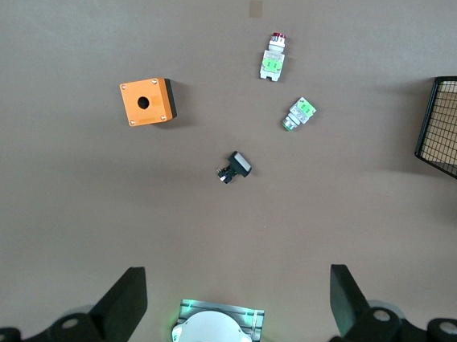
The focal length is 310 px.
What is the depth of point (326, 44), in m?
0.578
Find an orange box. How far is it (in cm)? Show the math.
Position in the image: (149, 103)
Edges: (124, 105), (172, 97)
Apparent size = sqrt((172 - 124)^2 + (105 - 97)^2) = 49 px
Real size: about 8.5 cm
Depth = focal length * real size / apparent size = 310 * 8.5 / 49 = 53.8 cm
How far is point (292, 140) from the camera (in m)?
0.624
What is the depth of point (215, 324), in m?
0.699
